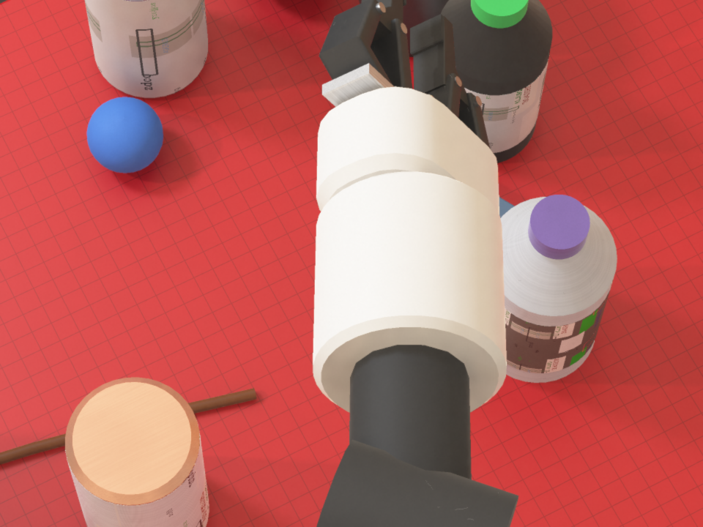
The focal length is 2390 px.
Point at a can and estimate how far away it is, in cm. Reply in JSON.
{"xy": [137, 457], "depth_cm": 116.2}
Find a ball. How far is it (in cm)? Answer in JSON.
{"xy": [124, 135], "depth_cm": 132.0}
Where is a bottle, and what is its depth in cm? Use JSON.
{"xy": [553, 285], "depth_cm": 121.0}
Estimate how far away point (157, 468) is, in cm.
115.9
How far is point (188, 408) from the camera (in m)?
1.175
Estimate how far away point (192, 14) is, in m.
1.309
